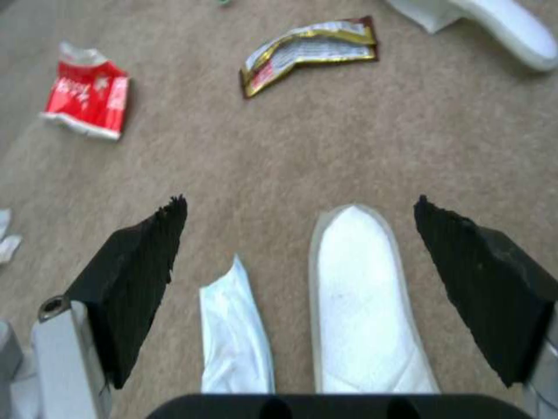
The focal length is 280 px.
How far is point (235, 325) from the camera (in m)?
0.250
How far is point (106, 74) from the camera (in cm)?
39.3
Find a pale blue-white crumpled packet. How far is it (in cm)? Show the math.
Position in the image: (235, 337)
Edges: (201, 325), (263, 324)
Size in the image = sqrt((263 - 201)^2 + (325 - 324)^2) = 62 px
Physical size: about 5.6 cm
Depth = focal length * physical size / size in the image = 280 * 5.6 / 62 = 25.3 cm
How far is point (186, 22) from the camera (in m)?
0.457
